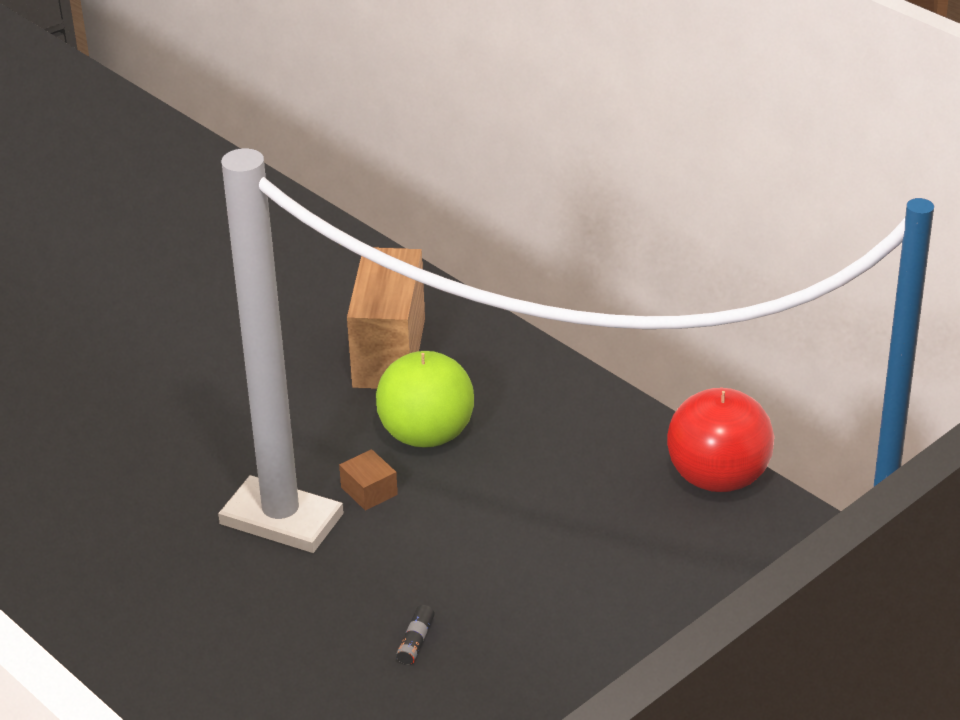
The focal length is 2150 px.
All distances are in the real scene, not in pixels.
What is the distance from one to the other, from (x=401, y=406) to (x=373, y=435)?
68 mm

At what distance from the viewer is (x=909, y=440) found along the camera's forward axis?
2.146 metres

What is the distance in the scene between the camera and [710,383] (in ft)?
7.687

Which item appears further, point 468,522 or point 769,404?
point 769,404

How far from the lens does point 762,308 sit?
1.373m

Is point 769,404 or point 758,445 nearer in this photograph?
point 758,445

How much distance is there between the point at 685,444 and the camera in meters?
1.684

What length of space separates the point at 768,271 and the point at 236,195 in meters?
0.831

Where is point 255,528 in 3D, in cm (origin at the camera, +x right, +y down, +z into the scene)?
(-17.6, 13.2, 168.7)

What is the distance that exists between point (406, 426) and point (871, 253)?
0.529 m

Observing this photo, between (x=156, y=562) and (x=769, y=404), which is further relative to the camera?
(x=769, y=404)

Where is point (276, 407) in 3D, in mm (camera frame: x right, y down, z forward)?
(-153, 36, 1620)

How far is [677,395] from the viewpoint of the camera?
2397mm

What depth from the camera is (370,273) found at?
1.841 metres

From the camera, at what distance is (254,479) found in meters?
1.725

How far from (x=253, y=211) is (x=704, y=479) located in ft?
1.405

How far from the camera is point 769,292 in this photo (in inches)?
86.73

